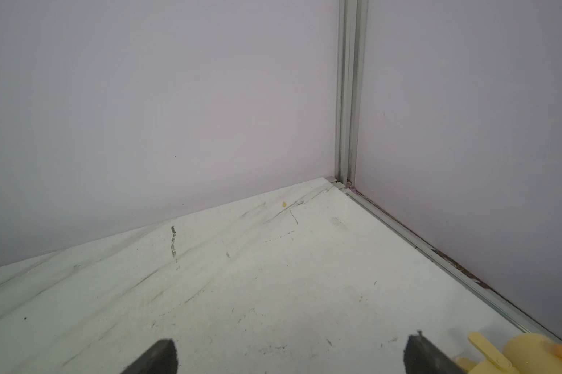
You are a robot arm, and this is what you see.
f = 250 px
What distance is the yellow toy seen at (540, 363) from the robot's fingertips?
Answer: 186 mm, roughly.
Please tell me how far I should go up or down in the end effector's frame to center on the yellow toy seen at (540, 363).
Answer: Go 70 mm down.
